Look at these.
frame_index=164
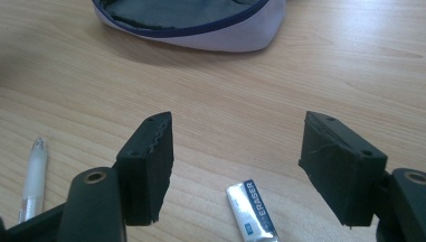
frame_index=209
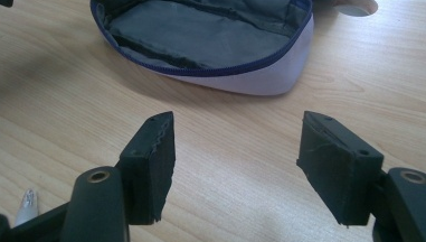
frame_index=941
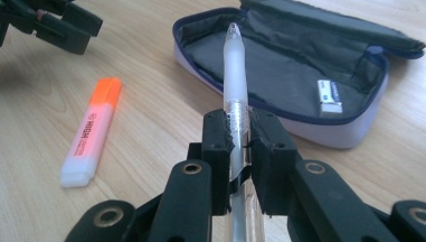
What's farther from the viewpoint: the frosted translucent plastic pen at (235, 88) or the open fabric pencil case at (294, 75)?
open fabric pencil case
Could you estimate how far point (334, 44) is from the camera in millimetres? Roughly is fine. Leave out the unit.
256
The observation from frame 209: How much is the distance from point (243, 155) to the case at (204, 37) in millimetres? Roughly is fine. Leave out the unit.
134
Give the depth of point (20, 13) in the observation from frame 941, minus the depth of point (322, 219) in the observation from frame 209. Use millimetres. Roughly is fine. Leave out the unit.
58
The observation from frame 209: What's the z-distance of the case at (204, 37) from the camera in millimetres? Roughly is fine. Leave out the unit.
248
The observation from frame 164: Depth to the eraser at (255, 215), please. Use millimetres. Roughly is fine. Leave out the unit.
133
